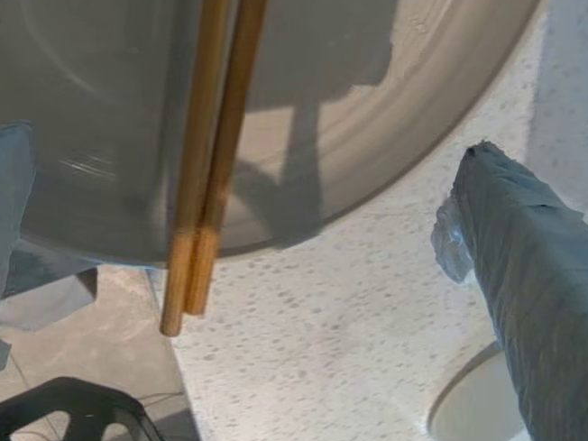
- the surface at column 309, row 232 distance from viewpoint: 19.3 cm
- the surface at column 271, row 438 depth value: 30.1 cm
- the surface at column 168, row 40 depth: 16.3 cm
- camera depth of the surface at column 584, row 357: 9.1 cm
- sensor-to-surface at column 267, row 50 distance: 17.7 cm
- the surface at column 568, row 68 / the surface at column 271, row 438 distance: 21.0 cm
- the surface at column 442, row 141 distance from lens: 19.3 cm
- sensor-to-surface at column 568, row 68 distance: 21.9 cm
